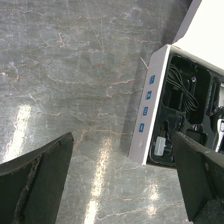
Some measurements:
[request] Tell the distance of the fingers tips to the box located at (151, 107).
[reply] 16.3 centimeters
